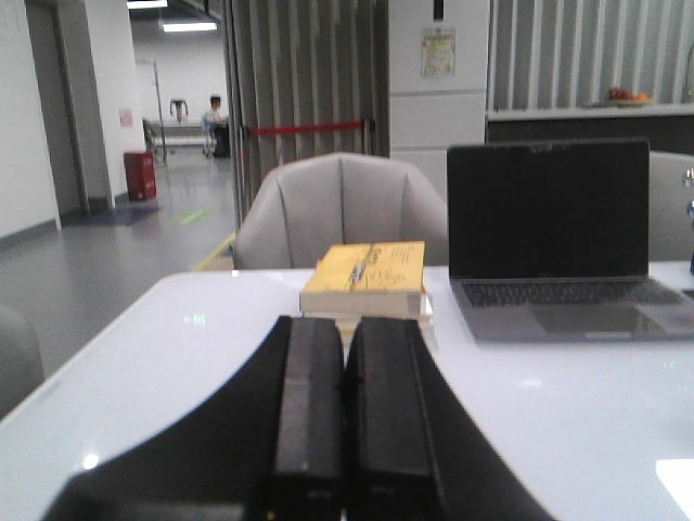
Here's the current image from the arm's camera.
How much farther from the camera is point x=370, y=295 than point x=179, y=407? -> Around 10.7 cm.
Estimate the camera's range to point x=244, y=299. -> Around 80.3 cm.
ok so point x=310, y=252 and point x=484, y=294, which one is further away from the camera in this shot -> Point x=310, y=252.
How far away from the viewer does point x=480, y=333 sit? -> Around 63.5 cm.
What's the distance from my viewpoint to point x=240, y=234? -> Around 110.7 cm.
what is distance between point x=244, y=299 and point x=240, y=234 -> Around 32.6 cm.
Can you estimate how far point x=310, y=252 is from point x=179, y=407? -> Around 68.5 cm.
